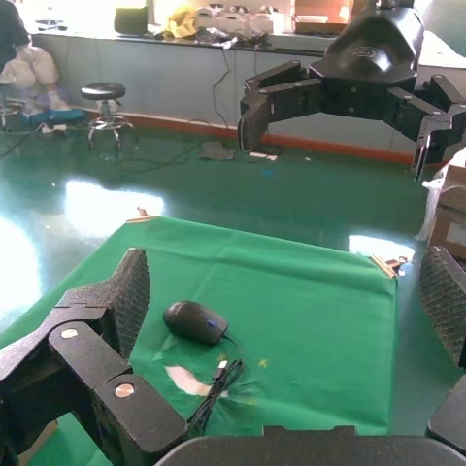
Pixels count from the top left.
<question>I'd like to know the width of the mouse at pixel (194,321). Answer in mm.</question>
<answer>58mm</answer>
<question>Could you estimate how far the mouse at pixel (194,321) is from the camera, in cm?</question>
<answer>66.7cm</answer>
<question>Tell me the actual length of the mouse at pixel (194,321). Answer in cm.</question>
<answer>10.2cm</answer>
